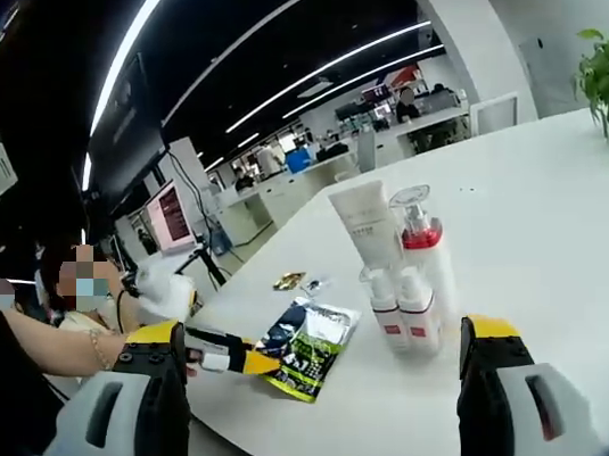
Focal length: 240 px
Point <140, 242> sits 16.0 ft from the camera.
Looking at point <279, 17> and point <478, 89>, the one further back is point <279, 17>.
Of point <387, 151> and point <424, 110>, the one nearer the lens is point <387, 151>.
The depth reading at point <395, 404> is 0.6 ft.
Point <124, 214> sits 15.6 ft from the camera.
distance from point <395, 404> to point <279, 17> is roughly 11.5 ft
